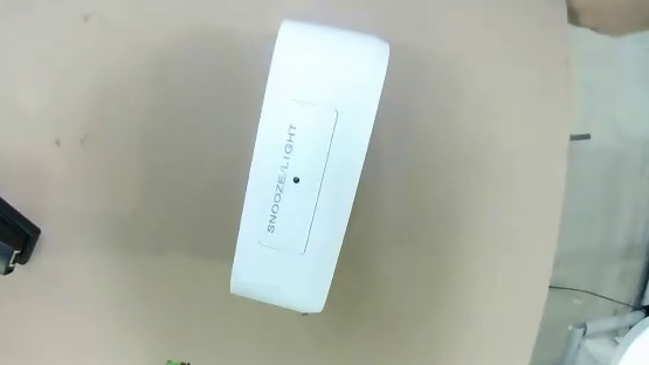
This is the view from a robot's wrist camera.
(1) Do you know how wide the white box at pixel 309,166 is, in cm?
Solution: 5 centimetres
